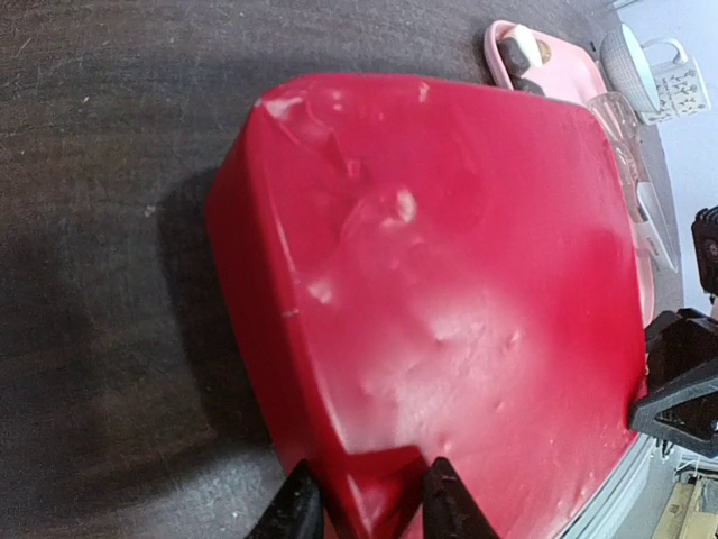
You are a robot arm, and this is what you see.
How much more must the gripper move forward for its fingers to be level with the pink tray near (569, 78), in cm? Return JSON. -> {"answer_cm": 28.3}
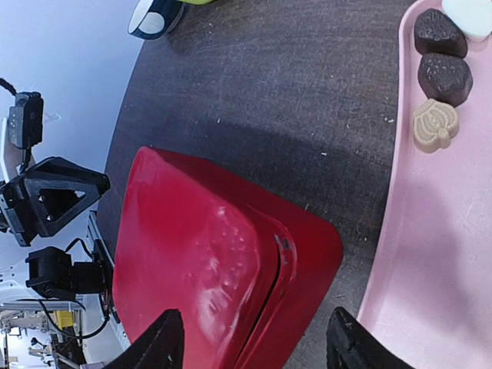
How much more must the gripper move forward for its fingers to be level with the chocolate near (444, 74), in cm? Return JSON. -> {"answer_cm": 5.0}
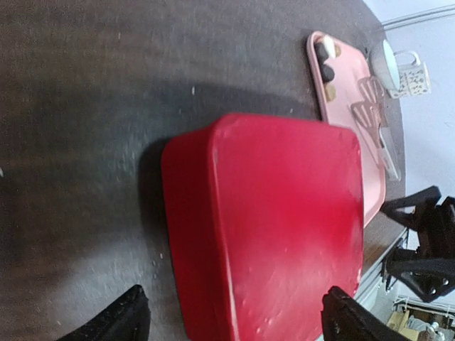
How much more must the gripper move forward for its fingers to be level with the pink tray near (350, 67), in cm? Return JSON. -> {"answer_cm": 34.5}
